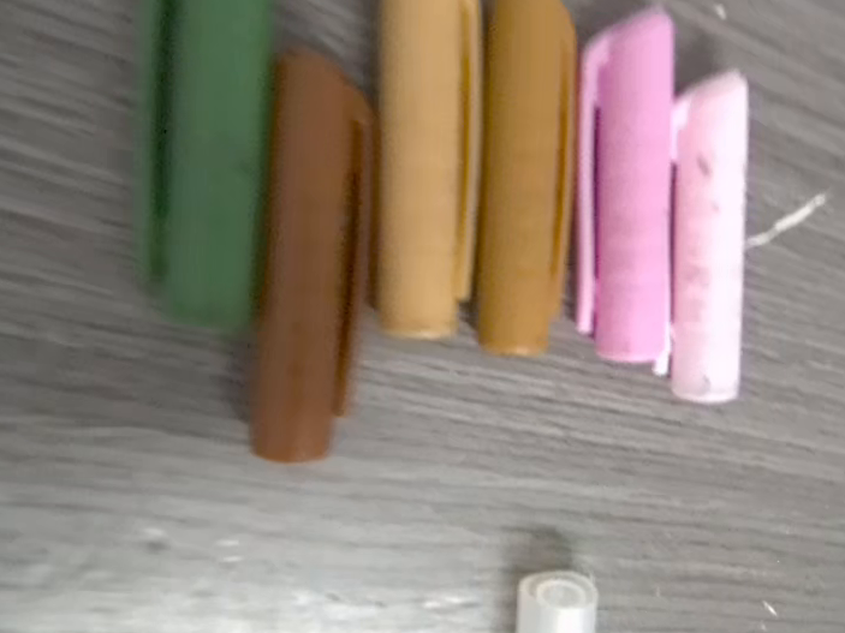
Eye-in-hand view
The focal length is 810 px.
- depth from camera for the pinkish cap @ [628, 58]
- Roughly 0.140 meters
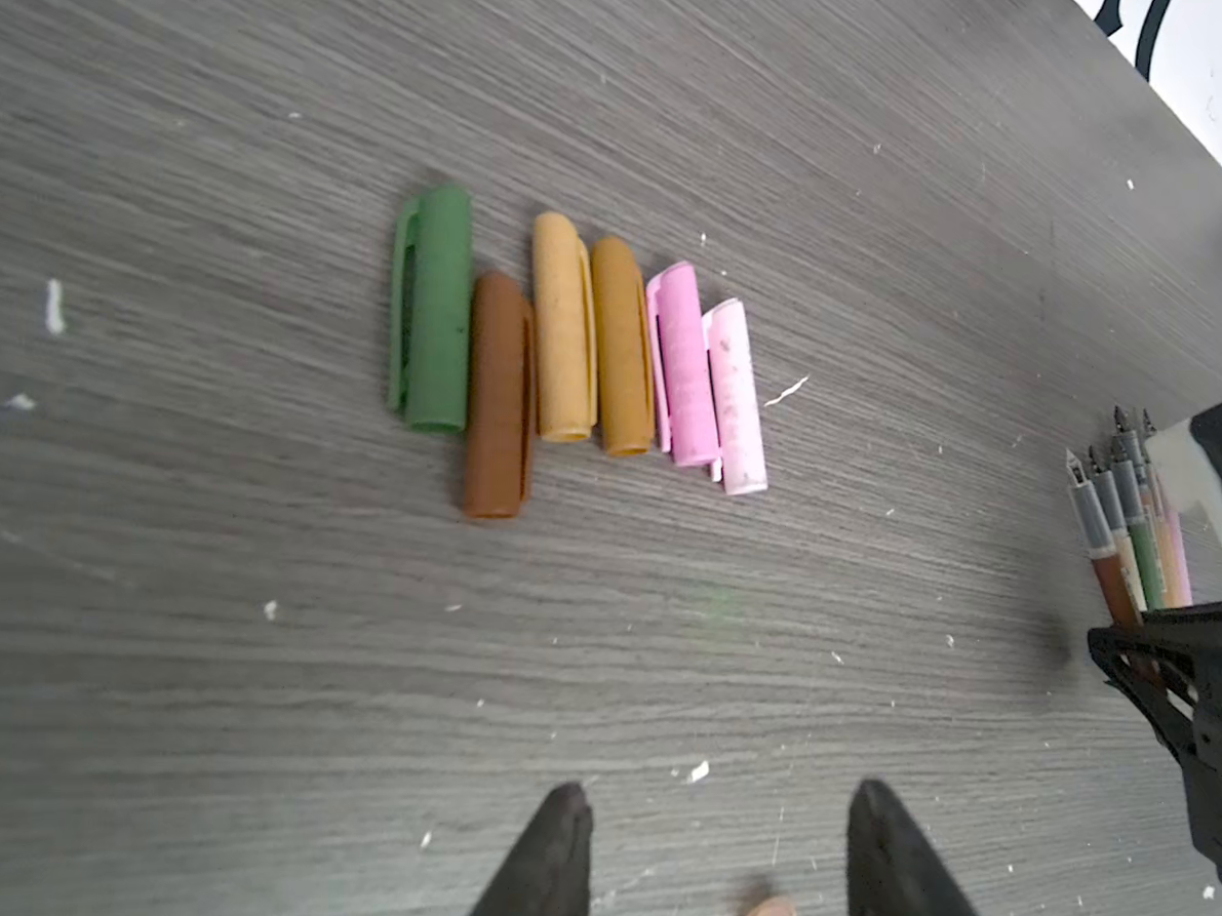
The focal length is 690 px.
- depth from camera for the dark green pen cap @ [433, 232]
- Roughly 0.169 meters
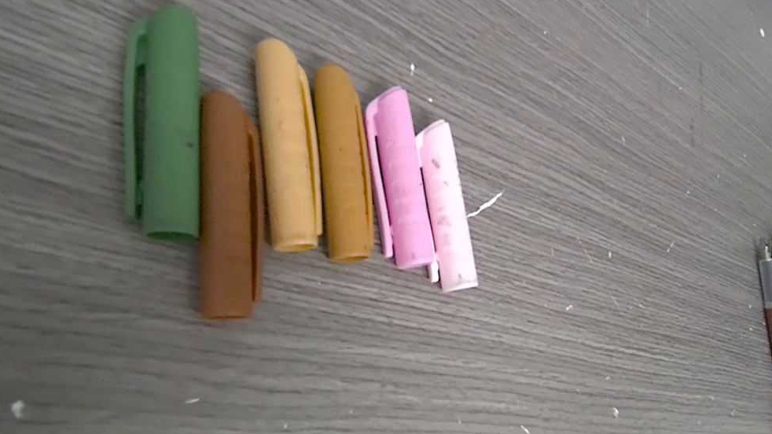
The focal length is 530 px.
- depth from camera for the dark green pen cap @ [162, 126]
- Roughly 0.135 meters
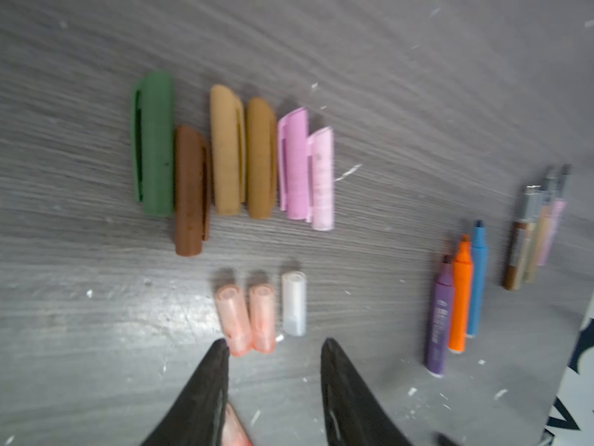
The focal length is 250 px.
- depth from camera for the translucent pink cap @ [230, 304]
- Roughly 0.137 meters
